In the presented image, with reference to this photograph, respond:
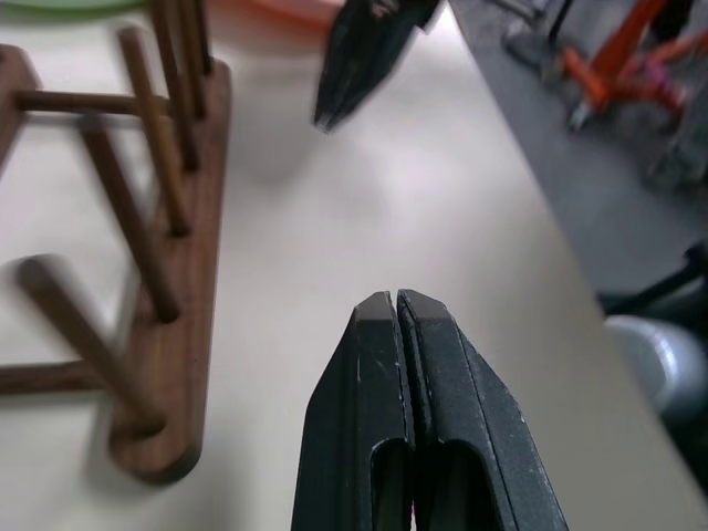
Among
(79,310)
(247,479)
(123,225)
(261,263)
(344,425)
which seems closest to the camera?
(344,425)

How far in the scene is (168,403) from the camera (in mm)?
131

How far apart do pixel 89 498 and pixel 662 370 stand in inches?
13.74

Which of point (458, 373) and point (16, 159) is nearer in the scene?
point (458, 373)

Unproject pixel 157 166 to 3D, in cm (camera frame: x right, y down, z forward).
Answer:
(-6.4, -3.4, 14.1)

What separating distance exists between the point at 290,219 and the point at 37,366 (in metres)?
0.113

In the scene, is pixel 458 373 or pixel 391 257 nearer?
pixel 458 373

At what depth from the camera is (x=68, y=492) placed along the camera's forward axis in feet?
0.424

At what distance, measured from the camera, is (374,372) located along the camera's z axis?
0.225 feet

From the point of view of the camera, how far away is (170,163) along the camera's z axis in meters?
0.143

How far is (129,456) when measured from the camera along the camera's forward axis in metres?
0.121

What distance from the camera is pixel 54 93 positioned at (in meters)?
0.213

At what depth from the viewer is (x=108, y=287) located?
0.568ft

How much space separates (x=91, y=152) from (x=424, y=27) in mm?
156

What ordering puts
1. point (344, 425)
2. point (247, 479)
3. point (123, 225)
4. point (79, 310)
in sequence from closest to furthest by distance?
point (344, 425)
point (79, 310)
point (123, 225)
point (247, 479)

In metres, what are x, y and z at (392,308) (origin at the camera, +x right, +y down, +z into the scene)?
(0.008, 0.008, 0.087)

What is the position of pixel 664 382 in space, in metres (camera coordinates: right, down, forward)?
(0.219, 0.079, 0.301)

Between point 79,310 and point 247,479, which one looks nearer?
point 79,310

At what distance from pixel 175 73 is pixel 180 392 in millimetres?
113

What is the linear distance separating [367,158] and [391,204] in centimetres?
3.5

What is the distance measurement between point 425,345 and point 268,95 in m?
0.230

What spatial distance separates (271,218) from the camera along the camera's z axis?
0.673ft

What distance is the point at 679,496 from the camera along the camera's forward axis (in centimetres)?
15.7
